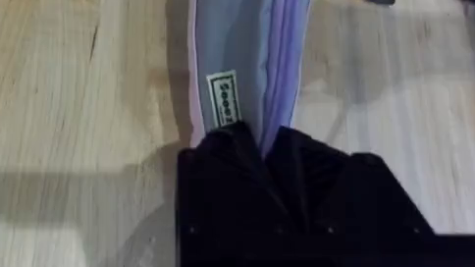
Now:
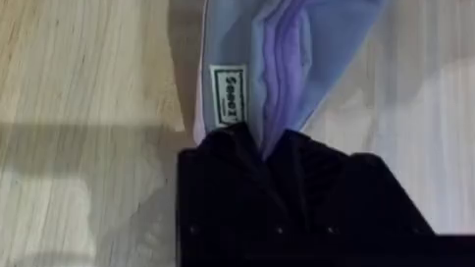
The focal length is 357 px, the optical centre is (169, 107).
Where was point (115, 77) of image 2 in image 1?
[95, 138]
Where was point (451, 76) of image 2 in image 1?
[420, 113]
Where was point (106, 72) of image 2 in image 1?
[86, 134]
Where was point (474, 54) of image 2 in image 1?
[438, 91]
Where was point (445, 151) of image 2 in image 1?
[422, 187]
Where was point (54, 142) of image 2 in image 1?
[36, 209]
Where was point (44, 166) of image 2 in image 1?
[26, 234]
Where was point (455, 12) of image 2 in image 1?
[415, 52]
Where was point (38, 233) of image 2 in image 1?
out of view
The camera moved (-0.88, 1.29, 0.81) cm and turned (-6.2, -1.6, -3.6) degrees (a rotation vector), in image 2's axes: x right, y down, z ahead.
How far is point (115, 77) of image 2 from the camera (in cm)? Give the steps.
Same point in image 1: (95, 138)
Lens distortion: small
Without the rotation = (95, 138) rotated by (6.2, 1.6, 3.6) degrees = (105, 95)
Parallax in y = 95 - 77 = 18 px
Pixels from centre = 95 - 107 = -12 px
Depth = (focal length × move down - pixels from centre × move ahead) / parallax = (357 × 1.29 - (-12) × 0.81) / 18 = (460.53 - (-9.72)) / 18 = 470.25 / 18 = 26.1 cm
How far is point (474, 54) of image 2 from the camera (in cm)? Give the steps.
Same point in image 1: (438, 91)
Lens distortion: small
Without the rotation = (438, 91) rotated by (6.2, 1.6, 3.6) degrees = (458, 69)
Parallax in x = 458 - 474 = -16 px
Pixels from centre = 458 - 169 = 289 px
Depth = (focal length × move right - pixels from centre × move ahead) / parallax = (357 × (-0.88) - 289 × 0.81) / (-16) = (-314.16 - 234.09) / (-16) = -548.25 / (-16) = 34.3 cm
